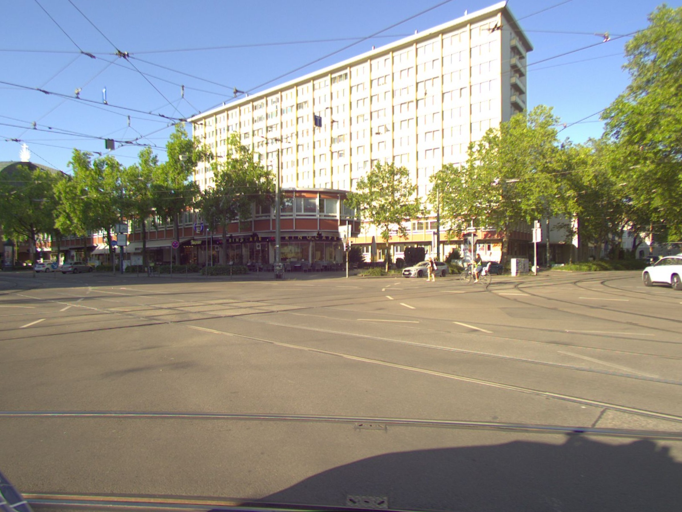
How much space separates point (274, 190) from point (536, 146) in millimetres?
27169

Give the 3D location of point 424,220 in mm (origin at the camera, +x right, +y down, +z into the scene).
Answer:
(13175, -5446, 68468)

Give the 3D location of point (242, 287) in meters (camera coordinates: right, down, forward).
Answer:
(-2.47, 0.78, 10.55)

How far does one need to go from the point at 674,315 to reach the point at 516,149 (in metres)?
41.0

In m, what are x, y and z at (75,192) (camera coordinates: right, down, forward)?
(-38.70, -9.00, 60.05)

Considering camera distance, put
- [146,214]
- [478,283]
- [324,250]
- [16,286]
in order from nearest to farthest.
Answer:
[16,286] < [478,283] < [324,250] < [146,214]

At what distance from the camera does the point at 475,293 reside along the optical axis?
979cm

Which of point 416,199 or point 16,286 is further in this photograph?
point 416,199

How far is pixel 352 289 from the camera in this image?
10630mm

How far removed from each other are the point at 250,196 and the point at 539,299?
33.4 metres

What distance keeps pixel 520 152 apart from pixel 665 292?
1500 inches

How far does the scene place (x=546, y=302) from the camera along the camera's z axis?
842cm

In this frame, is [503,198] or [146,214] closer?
[503,198]

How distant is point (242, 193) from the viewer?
3830 cm

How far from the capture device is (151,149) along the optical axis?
50238mm

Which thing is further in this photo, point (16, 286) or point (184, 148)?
point (184, 148)

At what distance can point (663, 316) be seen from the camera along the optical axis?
6870mm

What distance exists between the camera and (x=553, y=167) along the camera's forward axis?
46.6m

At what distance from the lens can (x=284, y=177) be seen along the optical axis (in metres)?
39.0

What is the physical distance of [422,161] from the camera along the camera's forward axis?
70.9m

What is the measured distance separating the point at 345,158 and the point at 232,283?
7101 cm

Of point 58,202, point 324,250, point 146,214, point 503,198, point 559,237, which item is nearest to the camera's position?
point 324,250

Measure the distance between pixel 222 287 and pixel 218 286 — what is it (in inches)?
7.8
